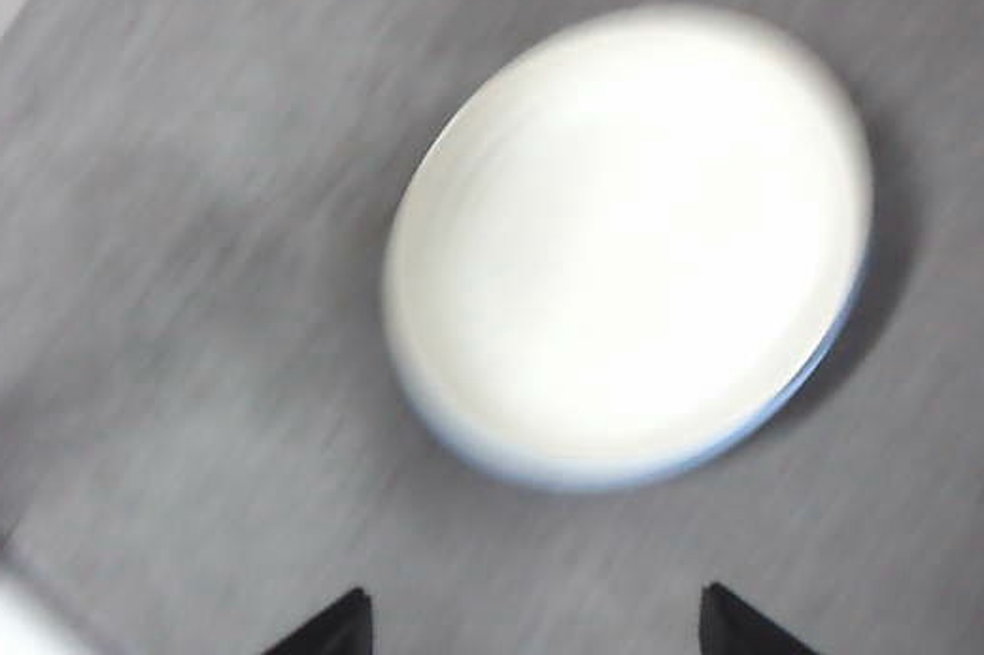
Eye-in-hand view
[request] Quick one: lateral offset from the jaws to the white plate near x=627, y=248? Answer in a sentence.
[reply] Relative to the jaws, the side-to-side position of the white plate near x=627, y=248 is 4.1 centimetres right.
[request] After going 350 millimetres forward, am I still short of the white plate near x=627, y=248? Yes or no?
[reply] No.
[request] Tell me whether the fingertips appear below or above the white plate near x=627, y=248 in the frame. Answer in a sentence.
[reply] The fingertips appear below the white plate near x=627, y=248 in the frame.
